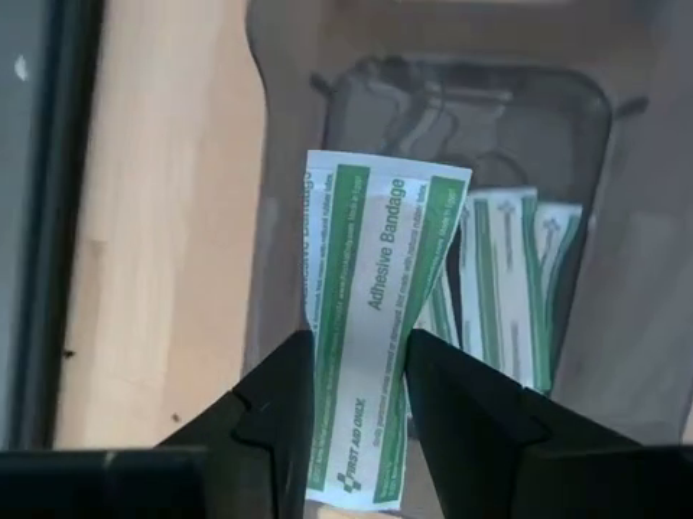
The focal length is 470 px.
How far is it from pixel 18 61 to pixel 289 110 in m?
0.14

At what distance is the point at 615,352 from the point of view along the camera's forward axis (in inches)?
7.96

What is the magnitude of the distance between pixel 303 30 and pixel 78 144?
0.13 m

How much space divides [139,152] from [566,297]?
0.21 m

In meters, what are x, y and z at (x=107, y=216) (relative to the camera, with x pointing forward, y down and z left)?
(0.238, -0.023, 0.127)

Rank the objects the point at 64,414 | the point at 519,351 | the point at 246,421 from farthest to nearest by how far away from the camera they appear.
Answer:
the point at 64,414
the point at 519,351
the point at 246,421

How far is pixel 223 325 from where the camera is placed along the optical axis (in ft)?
0.77

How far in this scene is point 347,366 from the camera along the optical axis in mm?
106

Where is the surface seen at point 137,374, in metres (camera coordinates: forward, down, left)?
(0.248, 0.063, 0.115)

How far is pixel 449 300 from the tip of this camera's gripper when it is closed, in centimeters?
10.0

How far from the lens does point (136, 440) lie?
254mm

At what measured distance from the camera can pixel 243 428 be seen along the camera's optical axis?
0.06 metres

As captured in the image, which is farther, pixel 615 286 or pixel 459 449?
pixel 615 286

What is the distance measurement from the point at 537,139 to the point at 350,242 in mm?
131

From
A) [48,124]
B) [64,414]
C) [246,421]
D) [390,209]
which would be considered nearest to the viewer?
[246,421]

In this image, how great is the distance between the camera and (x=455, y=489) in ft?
0.26

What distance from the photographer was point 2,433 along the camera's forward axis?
24.9 centimetres

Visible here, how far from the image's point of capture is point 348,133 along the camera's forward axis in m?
0.21

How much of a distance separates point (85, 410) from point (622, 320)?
278 millimetres

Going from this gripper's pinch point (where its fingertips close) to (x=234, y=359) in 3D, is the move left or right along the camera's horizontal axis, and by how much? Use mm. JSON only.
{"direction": "left", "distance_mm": 60}

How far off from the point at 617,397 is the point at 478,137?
125 mm

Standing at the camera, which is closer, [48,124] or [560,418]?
[560,418]

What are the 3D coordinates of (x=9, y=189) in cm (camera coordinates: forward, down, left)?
(22.8, -3.6, 17.5)

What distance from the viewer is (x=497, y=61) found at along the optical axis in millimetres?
195

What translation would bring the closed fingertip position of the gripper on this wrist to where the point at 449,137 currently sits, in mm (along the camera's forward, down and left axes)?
(92, -72, -41)

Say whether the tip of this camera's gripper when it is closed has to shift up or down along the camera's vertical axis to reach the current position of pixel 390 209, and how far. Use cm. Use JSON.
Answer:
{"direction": "up", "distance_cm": 3.1}

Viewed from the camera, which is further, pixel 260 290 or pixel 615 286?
pixel 260 290
